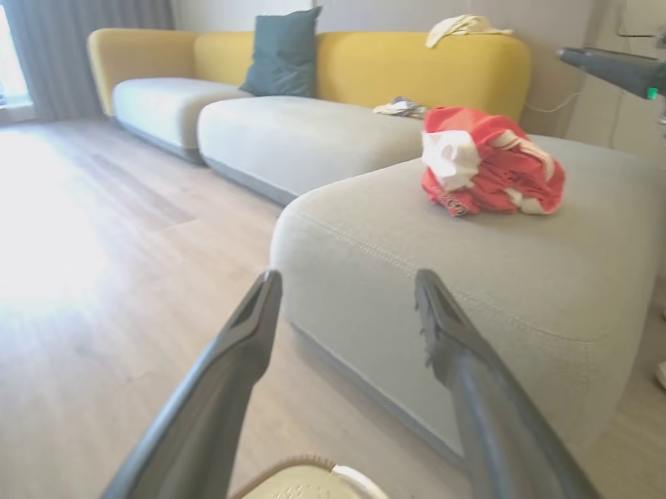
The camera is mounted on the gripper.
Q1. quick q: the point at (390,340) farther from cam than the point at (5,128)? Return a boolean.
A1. false

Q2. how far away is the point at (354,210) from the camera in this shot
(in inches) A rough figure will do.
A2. 22

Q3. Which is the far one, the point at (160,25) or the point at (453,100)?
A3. point at (160,25)

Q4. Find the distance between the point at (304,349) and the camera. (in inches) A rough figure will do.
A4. 30

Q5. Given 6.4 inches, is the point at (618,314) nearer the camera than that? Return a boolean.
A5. false

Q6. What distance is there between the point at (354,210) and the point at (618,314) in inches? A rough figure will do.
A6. 15

